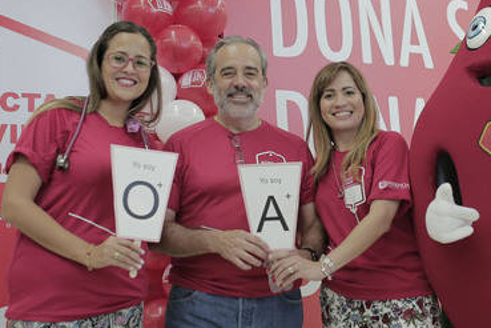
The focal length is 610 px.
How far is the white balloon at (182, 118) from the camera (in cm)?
205.9
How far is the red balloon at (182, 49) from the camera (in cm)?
215.4
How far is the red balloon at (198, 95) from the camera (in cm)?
219.5
